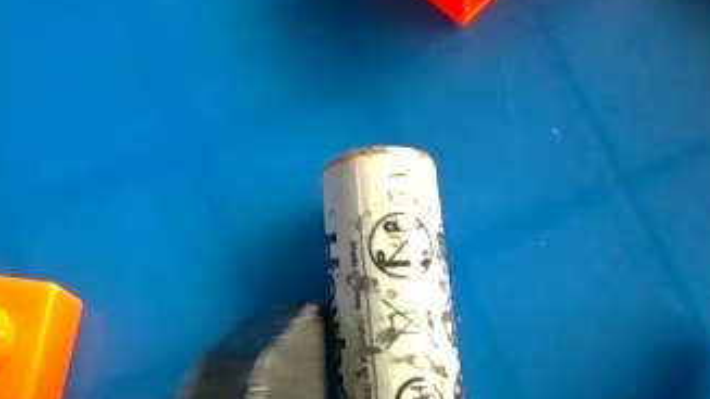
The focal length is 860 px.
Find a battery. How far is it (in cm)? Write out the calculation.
Position in the image: (400, 363)
Edge pixels: (339, 369), (458, 358)
Apparent size = √((458 − 339)² + (369 − 358)²) = 120 px
Actual size ≈ 1.4 cm
Distance = focal length × actual size / apparent size = 860 × 1.4 / 120 = 10.0 cm
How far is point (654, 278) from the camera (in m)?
0.114
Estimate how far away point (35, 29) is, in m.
0.122
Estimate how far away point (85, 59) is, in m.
0.121
